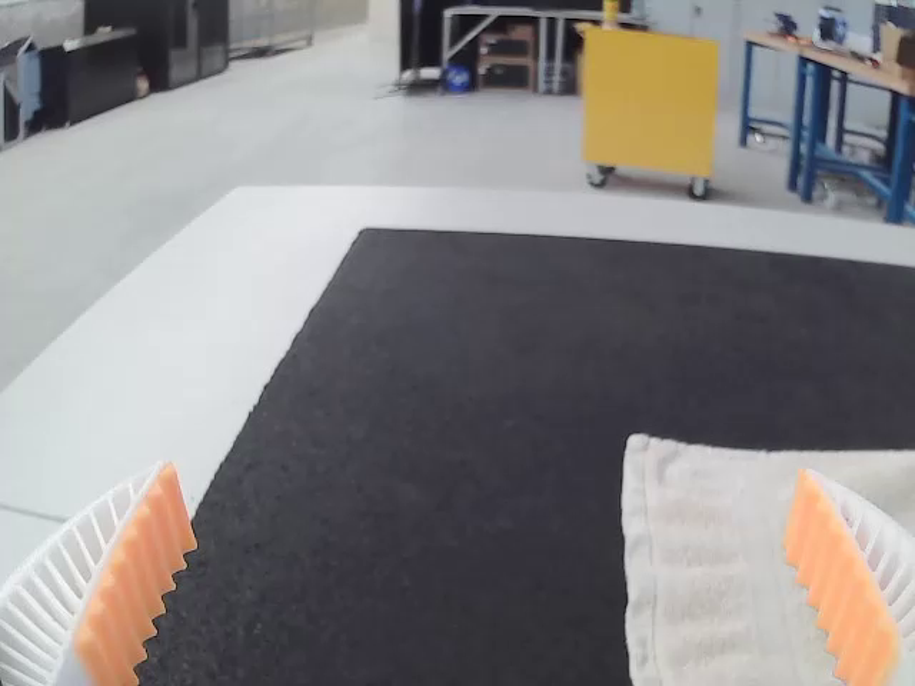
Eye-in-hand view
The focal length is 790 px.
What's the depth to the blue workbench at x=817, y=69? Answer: approx. 4122 mm
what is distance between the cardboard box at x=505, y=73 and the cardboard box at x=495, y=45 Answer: approx. 306 mm
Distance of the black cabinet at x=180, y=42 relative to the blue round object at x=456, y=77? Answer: approx. 3137 mm
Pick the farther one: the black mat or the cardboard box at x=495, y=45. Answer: the cardboard box
